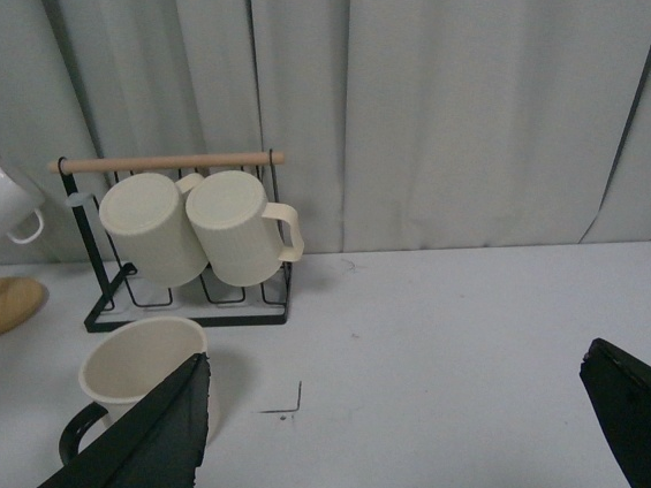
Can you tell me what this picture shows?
A gripper's dark fingers reach over a white surface with pale mugs, a black wire rack with a wooden bar, and a light curtain behind.
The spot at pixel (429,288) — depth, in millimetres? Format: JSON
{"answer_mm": 559}
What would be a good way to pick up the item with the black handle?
By its handle, or gently by the rim
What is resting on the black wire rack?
Two cream-colored mugs
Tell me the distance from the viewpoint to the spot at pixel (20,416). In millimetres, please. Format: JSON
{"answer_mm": 416}
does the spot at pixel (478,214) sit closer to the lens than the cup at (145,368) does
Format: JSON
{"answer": false}
